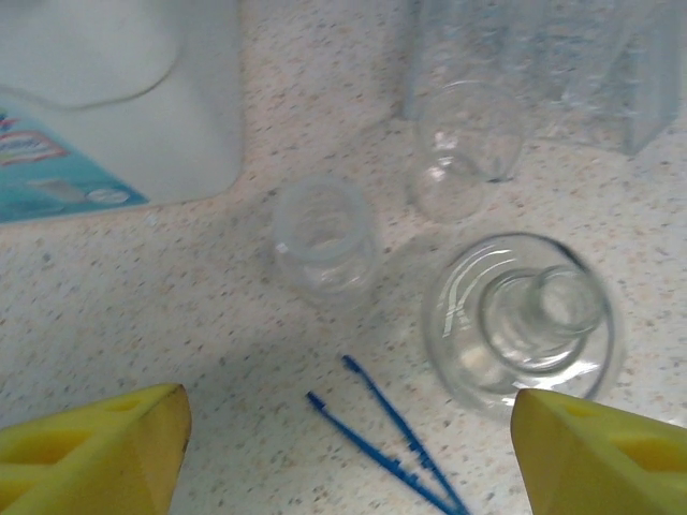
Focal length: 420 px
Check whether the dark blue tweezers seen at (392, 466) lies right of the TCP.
Yes.

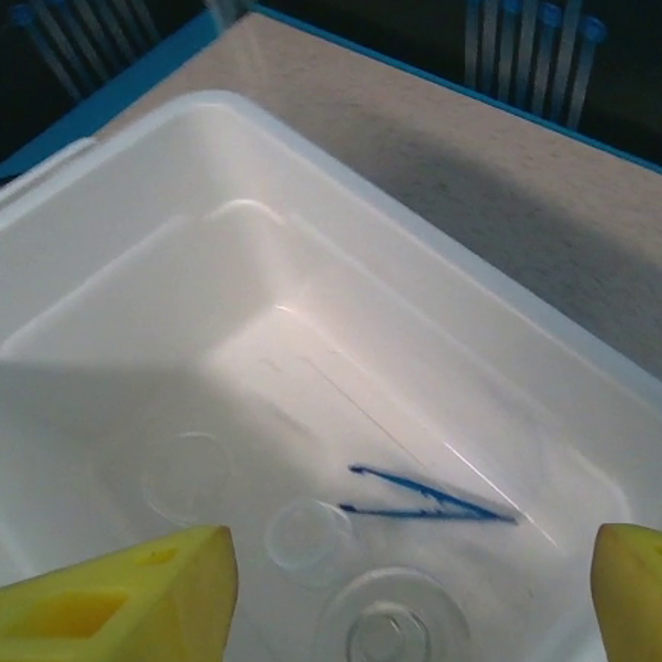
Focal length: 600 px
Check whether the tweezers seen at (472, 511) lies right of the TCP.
Yes.

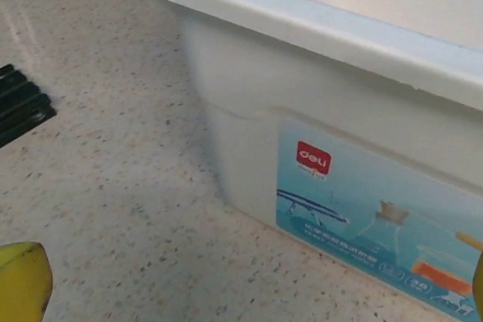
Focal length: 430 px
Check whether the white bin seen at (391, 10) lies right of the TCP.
Yes.

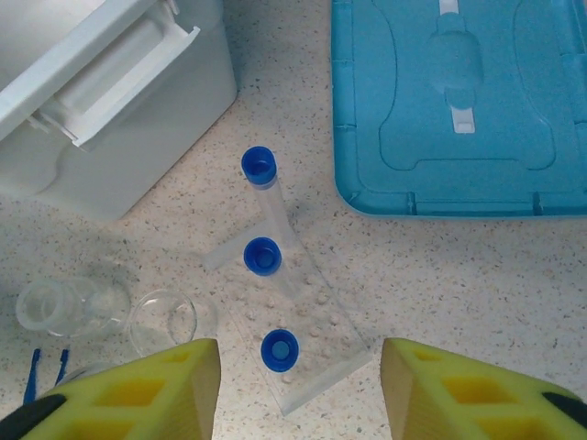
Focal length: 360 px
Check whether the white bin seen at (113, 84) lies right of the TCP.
No.

